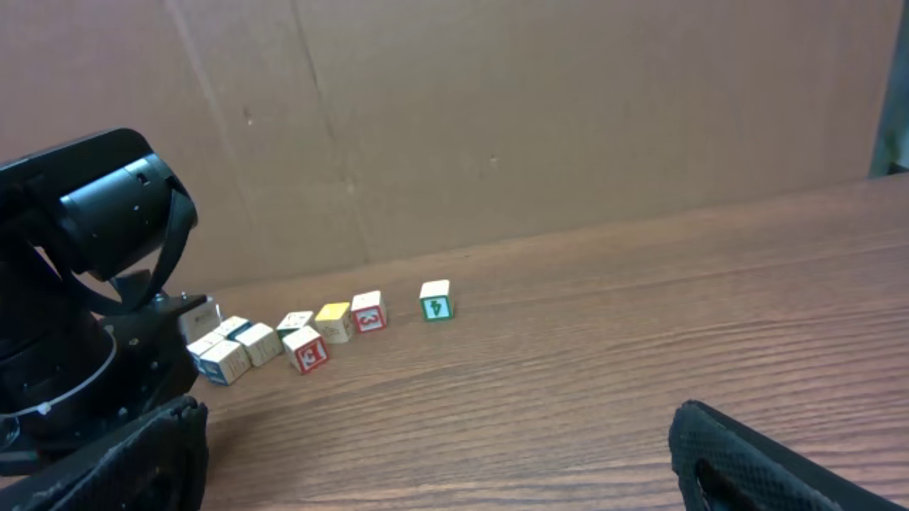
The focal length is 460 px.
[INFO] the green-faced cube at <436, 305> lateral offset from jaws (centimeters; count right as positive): -1.7
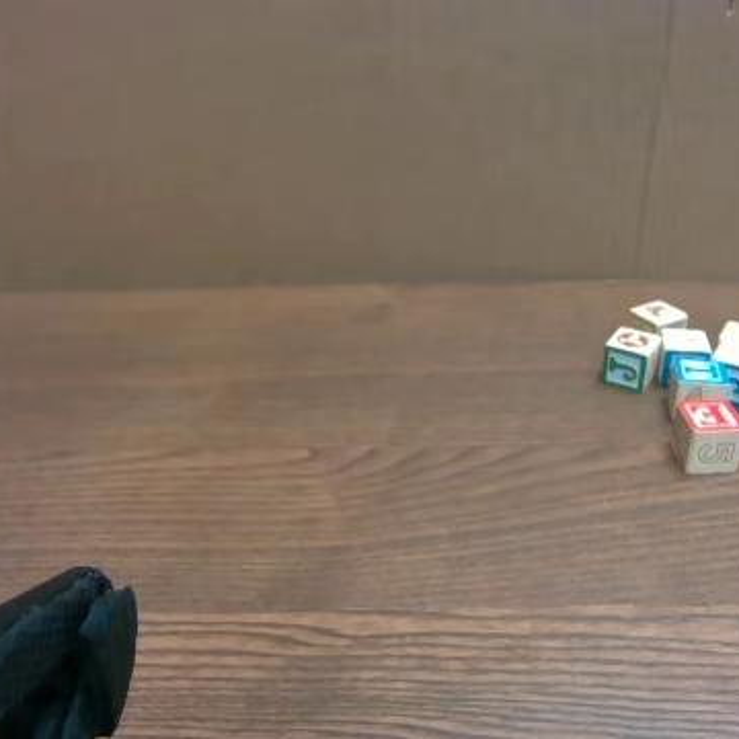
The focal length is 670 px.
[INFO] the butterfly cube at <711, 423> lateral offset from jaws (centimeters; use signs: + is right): +14.5
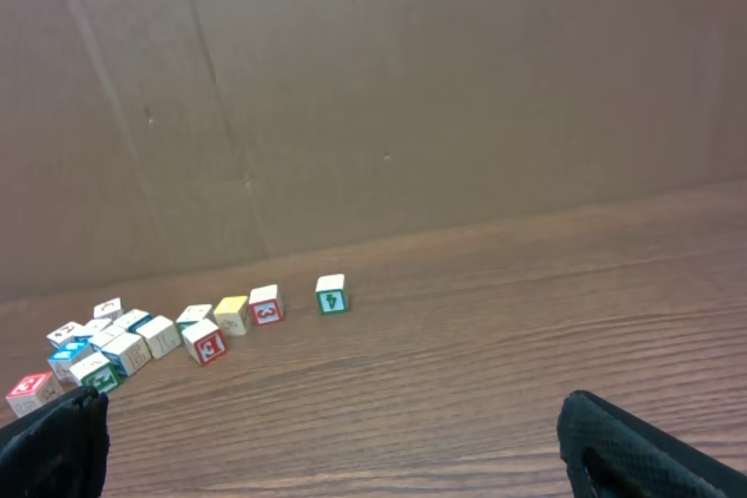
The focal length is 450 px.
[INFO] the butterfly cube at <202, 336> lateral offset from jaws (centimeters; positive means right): -14.1
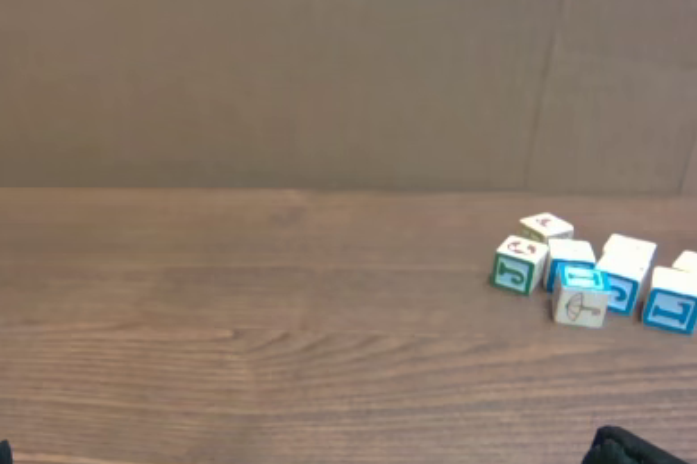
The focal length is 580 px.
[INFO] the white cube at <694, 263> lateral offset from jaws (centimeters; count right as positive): +28.7
